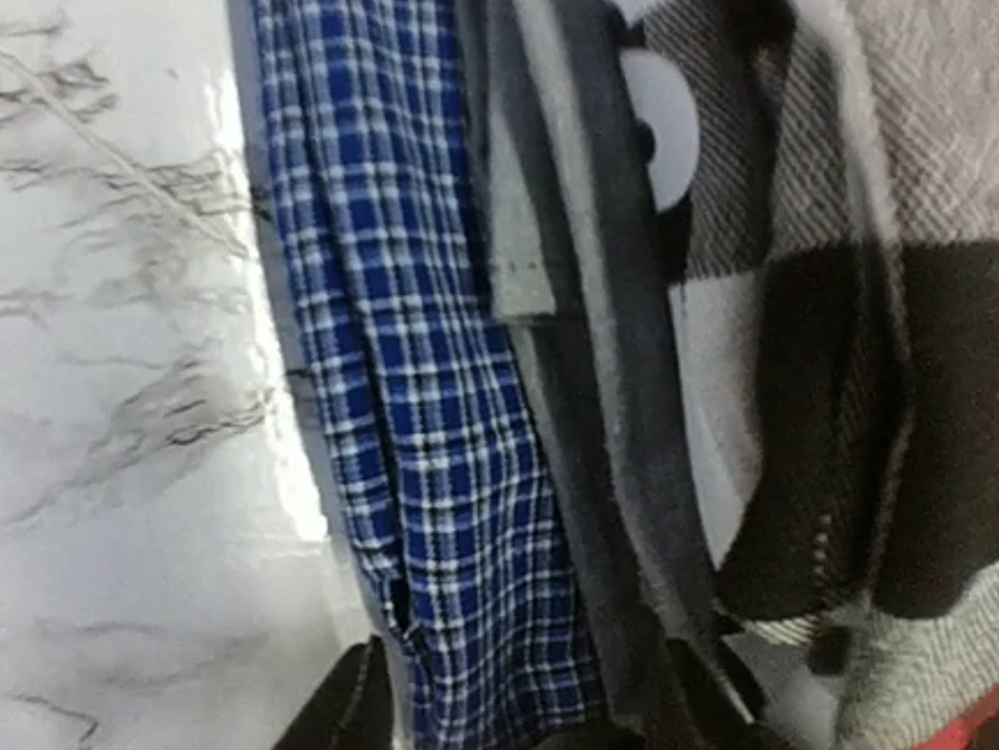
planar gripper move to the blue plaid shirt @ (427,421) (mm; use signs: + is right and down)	[-12, -28]
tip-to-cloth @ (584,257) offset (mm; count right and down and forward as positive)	[8, -48, 28]
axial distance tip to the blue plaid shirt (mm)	20
